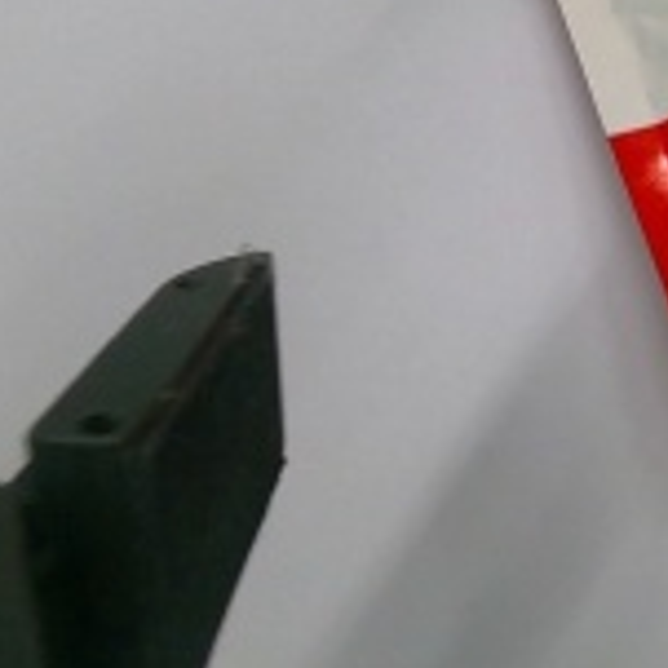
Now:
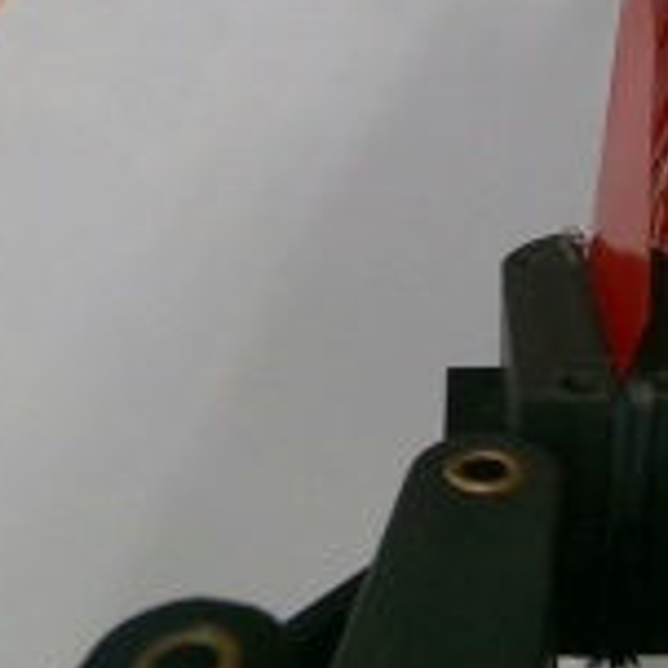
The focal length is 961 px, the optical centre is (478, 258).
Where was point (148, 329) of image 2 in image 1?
out of view
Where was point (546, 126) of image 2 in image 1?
out of view
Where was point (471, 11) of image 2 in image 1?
out of view
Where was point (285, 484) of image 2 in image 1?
[107, 33]
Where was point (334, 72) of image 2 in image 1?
out of view
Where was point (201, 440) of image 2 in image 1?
out of view
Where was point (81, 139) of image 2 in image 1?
out of view
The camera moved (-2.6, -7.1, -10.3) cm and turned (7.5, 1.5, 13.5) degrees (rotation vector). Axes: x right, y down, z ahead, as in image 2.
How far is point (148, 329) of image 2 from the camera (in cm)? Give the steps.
Same point in image 1: out of view, so can't triangulate
Estimated depth ≈ 33.4 cm
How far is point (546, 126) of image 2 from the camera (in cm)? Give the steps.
Same point in image 1: out of view, so can't triangulate
Estimated depth ≈ 34.7 cm
